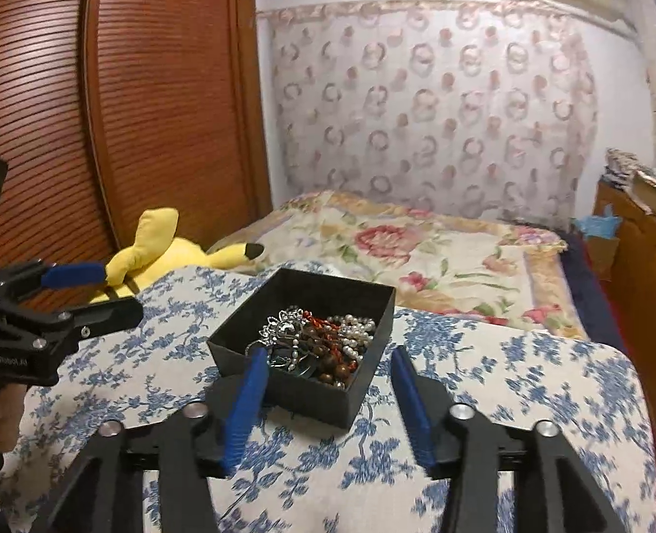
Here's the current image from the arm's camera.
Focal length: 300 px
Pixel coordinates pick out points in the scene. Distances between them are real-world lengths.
distance between pixel 341,161 and pixel 472,194:
0.96 m.
pixel 458,39 depth value:
1.38 m.
pixel 312,132 depth value:
2.08 m.
camera range to pixel 574,159:
1.38 m.
camera depth of pixel 341,161:
2.11 m.
larger camera distance pixel 518,397 or pixel 472,194:
Pixel 472,194.
pixel 439,505 depth value:
0.15 m.
